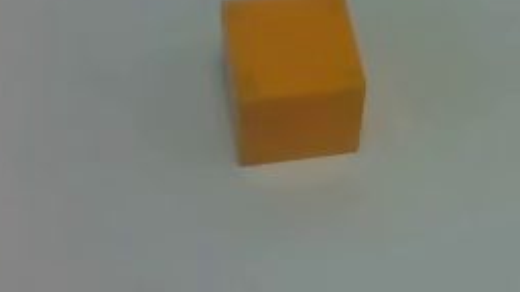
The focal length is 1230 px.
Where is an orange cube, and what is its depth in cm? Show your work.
Pixel: (295, 76)
Edges: (229, 84), (362, 67)
Apparent span = sqrt((362 - 229)^2 + (84 - 67)^2) = 134 px
Real span ≈ 4.0 cm
Distance = focal length * real span / apparent span = 1230 * 4.0 / 134 = 36.7 cm
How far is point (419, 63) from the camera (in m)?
0.425
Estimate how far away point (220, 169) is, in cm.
39.3
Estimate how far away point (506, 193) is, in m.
0.395
